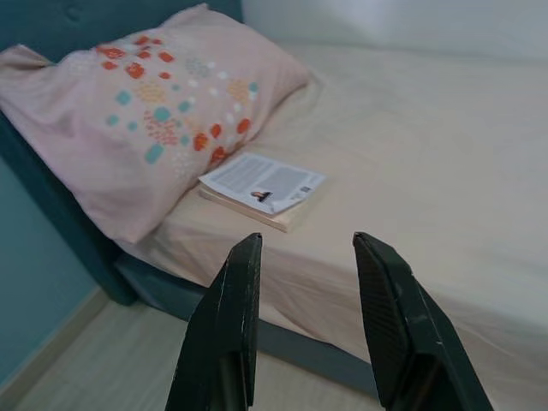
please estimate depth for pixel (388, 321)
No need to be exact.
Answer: 8 cm
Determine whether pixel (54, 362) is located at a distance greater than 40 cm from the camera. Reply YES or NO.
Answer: YES
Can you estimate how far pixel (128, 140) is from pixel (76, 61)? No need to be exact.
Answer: 18 cm
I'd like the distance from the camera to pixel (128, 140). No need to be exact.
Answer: 59 cm
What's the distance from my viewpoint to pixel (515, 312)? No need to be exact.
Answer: 43 cm
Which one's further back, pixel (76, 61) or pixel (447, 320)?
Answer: pixel (76, 61)
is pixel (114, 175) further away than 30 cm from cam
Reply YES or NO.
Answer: YES
